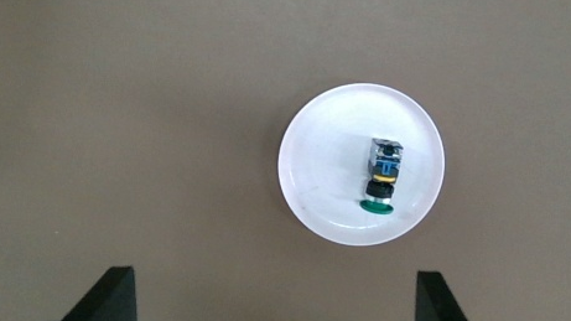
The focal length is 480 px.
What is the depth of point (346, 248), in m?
0.566
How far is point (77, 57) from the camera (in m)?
0.537
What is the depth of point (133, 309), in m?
0.151
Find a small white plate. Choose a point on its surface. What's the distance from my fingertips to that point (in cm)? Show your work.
Where the fingertips would meet: at (279, 282), depth ≈ 16.4 cm
Small white plate: at (323, 155), depth ≈ 54.6 cm
Ahead = object depth - fingertip depth = 54.6 - 16.4 = 38.2 cm
Right of the fingertips ≈ 2.5 cm
Down from the fingertips ≈ -0.5 cm
Total distance = √(ahead² + right² + down²) = √(38.2² + 2.5² + (-0.5)²) = 38.3 cm
